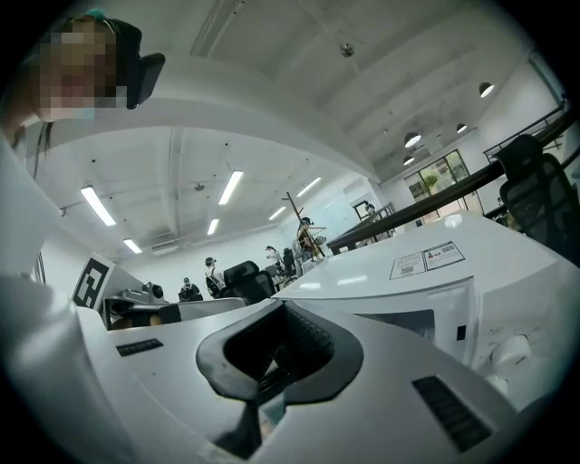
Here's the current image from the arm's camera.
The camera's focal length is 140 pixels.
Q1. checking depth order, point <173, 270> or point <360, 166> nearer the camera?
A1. point <360, 166>

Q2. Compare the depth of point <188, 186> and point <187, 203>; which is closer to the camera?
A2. point <188, 186>

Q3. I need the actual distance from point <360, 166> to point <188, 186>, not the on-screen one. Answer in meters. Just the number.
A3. 4.26

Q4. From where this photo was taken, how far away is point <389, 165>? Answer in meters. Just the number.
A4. 4.31

